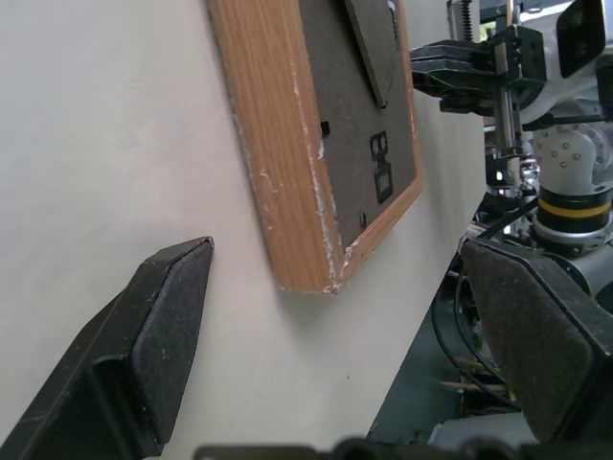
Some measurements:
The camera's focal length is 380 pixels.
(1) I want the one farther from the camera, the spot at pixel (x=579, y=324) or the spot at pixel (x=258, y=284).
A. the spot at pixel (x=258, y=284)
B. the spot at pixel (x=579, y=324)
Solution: A
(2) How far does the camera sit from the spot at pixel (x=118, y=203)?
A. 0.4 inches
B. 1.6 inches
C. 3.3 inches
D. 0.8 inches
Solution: C
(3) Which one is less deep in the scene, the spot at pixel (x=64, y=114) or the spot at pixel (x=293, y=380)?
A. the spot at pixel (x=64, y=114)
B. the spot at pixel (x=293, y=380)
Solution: A
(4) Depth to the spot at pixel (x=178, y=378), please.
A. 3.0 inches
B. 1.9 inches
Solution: A
